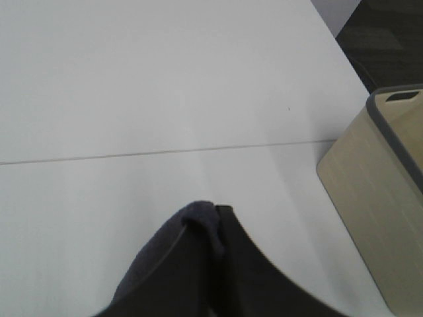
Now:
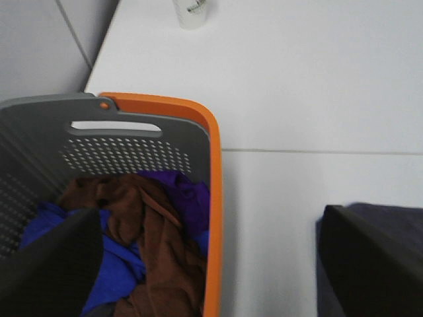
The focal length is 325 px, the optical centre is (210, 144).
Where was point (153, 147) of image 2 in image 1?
out of view
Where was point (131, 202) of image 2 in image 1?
out of view
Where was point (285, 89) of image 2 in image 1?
[39, 101]
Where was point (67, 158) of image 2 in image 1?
out of view
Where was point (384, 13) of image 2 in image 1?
[140, 34]
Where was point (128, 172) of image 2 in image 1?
out of view
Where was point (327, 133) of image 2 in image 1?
[75, 141]
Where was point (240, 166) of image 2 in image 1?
out of view
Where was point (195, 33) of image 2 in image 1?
out of view
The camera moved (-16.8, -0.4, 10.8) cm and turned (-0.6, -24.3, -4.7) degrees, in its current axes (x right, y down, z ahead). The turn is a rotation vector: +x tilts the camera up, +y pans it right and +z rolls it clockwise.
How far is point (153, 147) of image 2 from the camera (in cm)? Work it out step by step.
In image 1: out of view, so can't triangulate
Depth by eye ≈ 41.0 cm
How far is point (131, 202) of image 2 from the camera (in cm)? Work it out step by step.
In image 1: out of view, so can't triangulate
Depth by eye ≈ 39.7 cm
